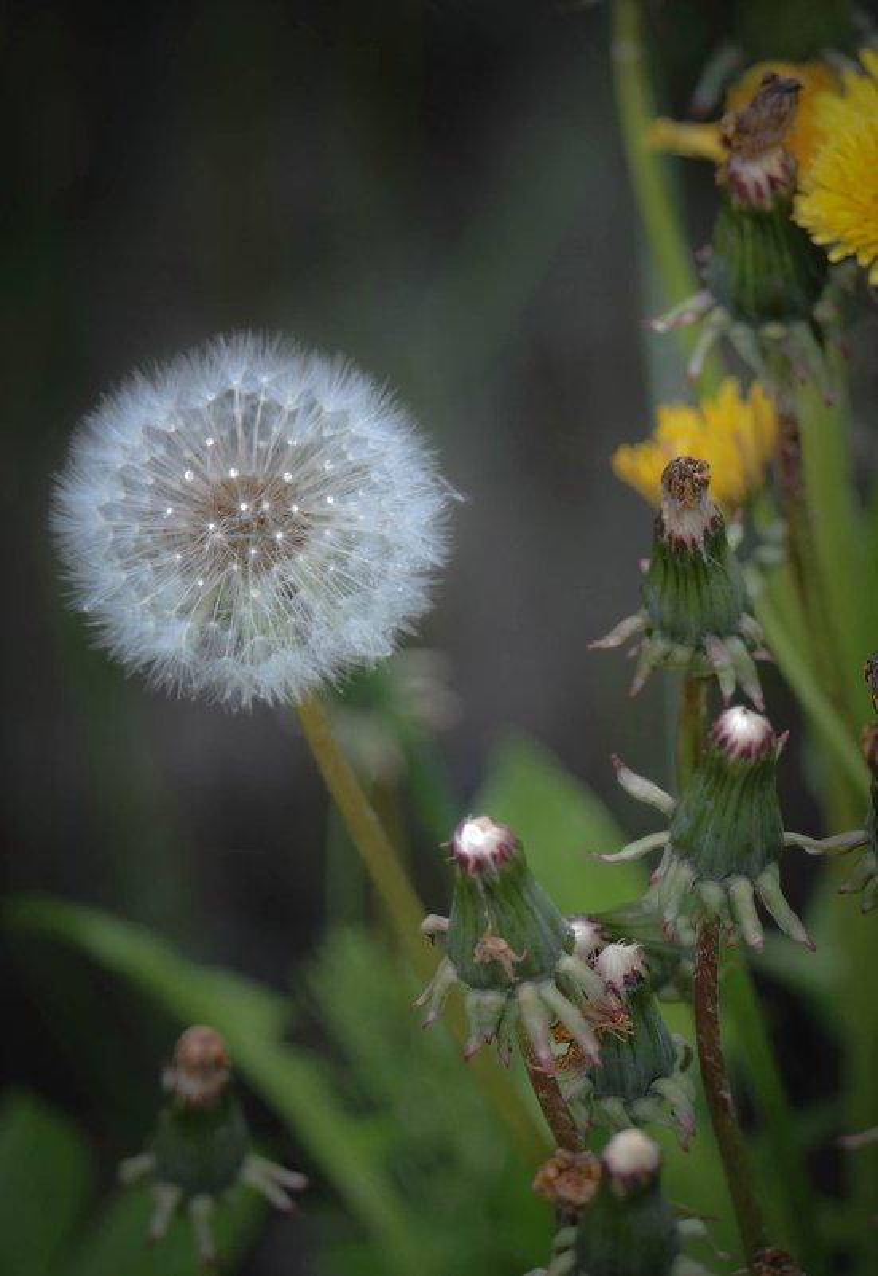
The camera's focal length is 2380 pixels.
What's the actual width across the dandelion seed?
a. 0.083 meters
b. 0.295 meters
c. 0.156 meters
d. 0.044 meters
Answer: d.
How much distance separates the camera from the dandelion seed?
a. 0.137 meters
b. 0.071 meters
c. 0.263 meters
Answer: c.
